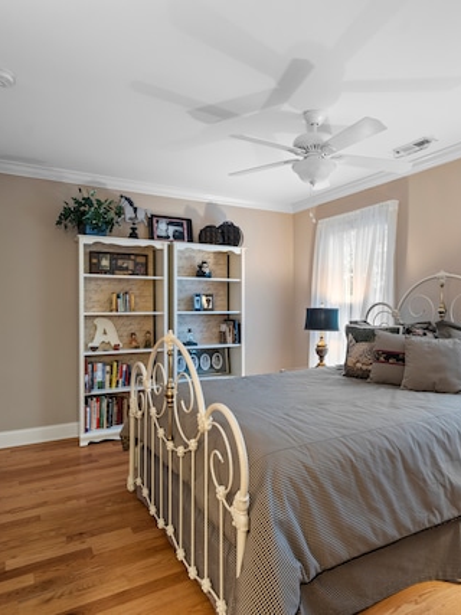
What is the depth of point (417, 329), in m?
3.378
